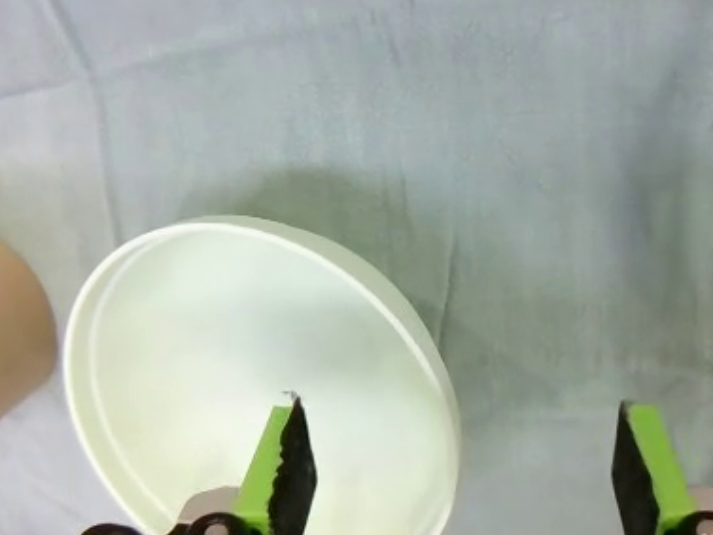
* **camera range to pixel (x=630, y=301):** 182 millimeters
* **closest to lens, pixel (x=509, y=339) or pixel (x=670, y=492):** pixel (x=670, y=492)
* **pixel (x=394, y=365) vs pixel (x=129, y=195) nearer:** pixel (x=394, y=365)
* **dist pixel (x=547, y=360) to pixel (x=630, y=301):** 31 millimeters
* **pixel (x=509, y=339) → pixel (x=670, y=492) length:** 99 millimeters
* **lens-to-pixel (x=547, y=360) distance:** 197 millimeters
